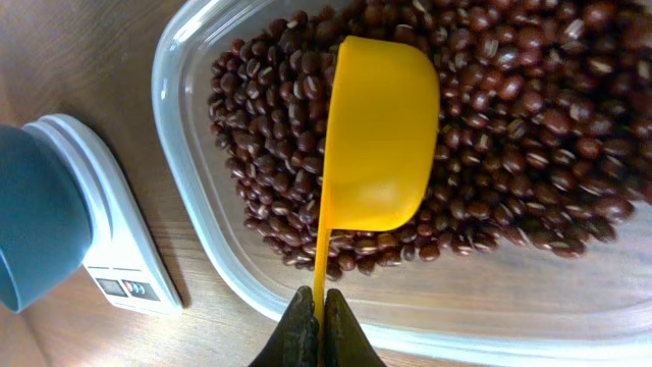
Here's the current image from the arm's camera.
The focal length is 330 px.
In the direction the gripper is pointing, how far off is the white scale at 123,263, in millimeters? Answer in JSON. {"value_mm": 189}
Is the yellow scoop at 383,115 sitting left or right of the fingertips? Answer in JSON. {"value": "right"}
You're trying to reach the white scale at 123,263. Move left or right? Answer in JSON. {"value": "left"}
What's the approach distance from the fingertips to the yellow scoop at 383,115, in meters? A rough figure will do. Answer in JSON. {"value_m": 0.02}
